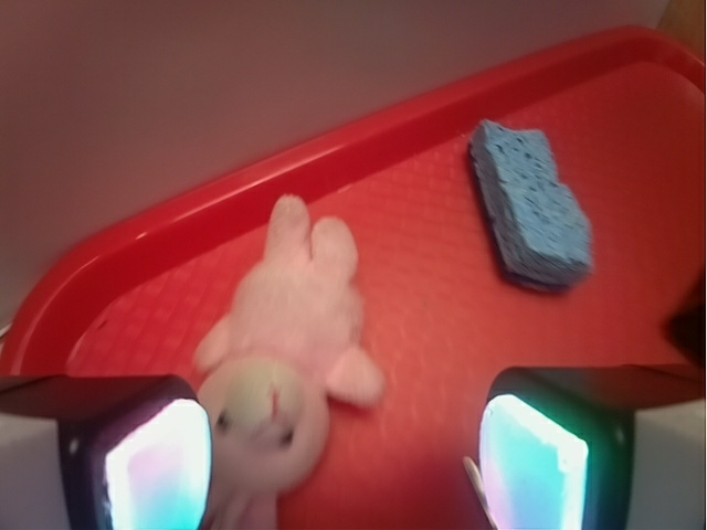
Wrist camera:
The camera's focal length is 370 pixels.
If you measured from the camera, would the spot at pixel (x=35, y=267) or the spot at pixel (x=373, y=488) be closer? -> the spot at pixel (x=373, y=488)
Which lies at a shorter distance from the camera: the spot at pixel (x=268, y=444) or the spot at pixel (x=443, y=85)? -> the spot at pixel (x=268, y=444)
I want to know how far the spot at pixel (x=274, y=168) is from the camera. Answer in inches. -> 5.8 inches
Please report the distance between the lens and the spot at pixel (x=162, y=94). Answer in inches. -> 4.5 inches
